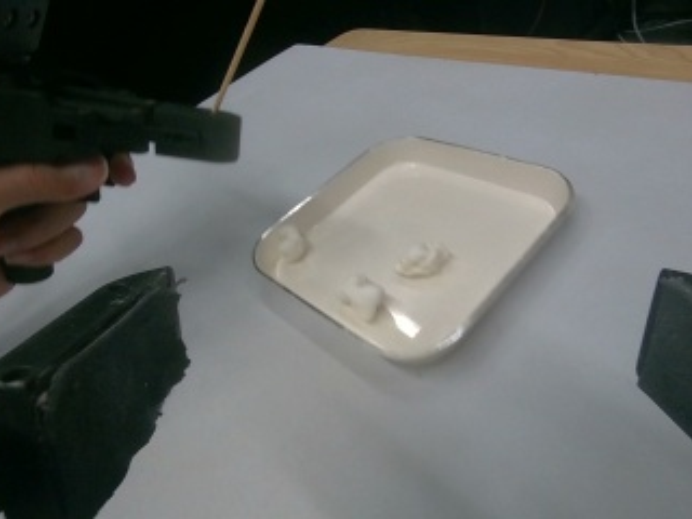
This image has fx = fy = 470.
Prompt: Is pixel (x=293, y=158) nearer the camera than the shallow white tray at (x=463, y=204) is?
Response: Nope

